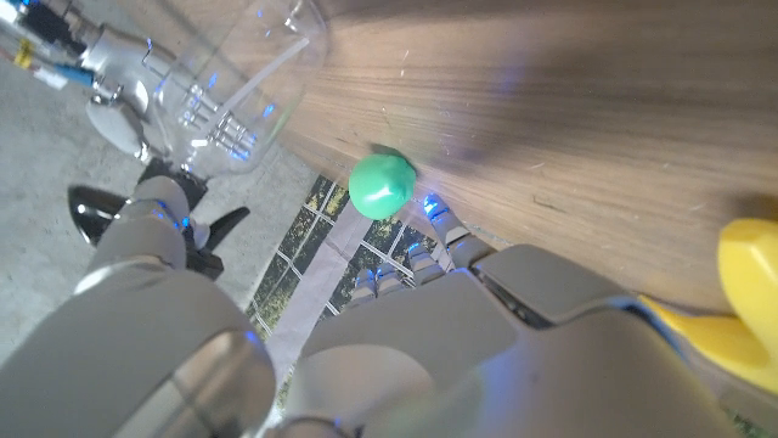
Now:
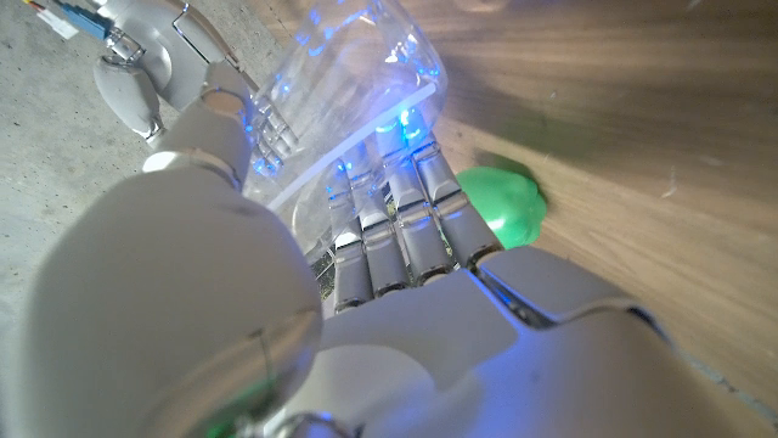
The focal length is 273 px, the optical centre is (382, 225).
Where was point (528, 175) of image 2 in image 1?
[398, 155]
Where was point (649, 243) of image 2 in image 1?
[460, 182]
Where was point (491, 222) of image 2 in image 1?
[380, 190]
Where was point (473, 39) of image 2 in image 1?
[336, 79]
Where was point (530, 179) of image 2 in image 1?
[400, 157]
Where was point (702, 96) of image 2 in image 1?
[427, 109]
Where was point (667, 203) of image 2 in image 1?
[450, 158]
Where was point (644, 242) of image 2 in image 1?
[459, 182]
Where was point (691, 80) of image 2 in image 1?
[420, 103]
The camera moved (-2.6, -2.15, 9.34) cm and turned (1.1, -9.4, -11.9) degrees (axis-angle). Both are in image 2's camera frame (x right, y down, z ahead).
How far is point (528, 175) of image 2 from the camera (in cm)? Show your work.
Match in image 1: (398, 155)
Lens distortion: small
Corrected for the turn = (398, 155) rotated by (-1.1, 9.4, 11.9) degrees = (457, 168)
Shift in x = 457 - 528 = -71 px
Pixels from centre = 457 - 382 = 75 px
Depth = (focal length × move right - pixels from centre × move ahead) / shift = (273 × (-2.6) - 75 × 9.34) / (-71) = (-709.8 - 700.5) / (-71) = -1410.3 / (-71) = 19.9 cm
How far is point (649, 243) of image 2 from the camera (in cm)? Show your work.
Match in image 1: (460, 182)
Lens distortion: small
Corrected for the turn = (460, 182) rotated by (-1.1, 9.4, 11.9) degrees = (518, 208)
Shift in x = 518 - 649 = -131 px
Pixels from centre = 518 - 382 = 136 px
Depth = (focal length × move right - pixels from centre × move ahead) / shift = (273 × (-2.6) - 136 × 9.34) / (-131) = (-709.8 - 1270.24) / (-131) = -1980.04 / (-131) = 15.1 cm
